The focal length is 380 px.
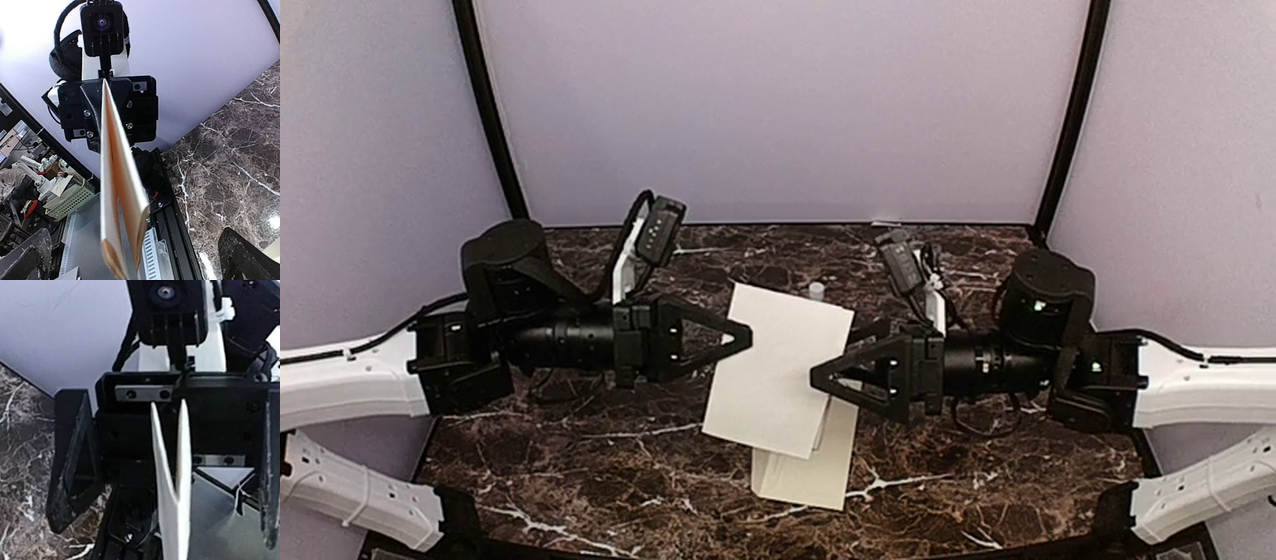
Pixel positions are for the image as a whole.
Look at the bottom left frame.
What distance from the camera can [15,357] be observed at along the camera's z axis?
2.540 ft

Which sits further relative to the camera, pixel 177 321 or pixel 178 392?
pixel 178 392

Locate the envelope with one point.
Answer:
[179,519]

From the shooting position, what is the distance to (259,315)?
251 mm

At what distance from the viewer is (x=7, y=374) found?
2.283 feet

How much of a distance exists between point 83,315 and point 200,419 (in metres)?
0.561

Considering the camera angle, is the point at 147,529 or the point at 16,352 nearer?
the point at 147,529

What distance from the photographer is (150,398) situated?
0.733ft

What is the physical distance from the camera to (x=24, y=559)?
43.9cm

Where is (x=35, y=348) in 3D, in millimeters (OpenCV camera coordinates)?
(-216, -145, 759)

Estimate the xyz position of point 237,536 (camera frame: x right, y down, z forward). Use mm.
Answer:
(194, 238, 735)

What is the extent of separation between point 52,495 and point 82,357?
61.2cm

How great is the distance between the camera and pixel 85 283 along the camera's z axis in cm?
68.5

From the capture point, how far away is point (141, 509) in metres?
0.609

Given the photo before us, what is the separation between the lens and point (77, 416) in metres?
0.197

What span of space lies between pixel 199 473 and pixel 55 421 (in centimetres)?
67.0

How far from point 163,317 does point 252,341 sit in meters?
0.105

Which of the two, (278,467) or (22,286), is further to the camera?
(22,286)
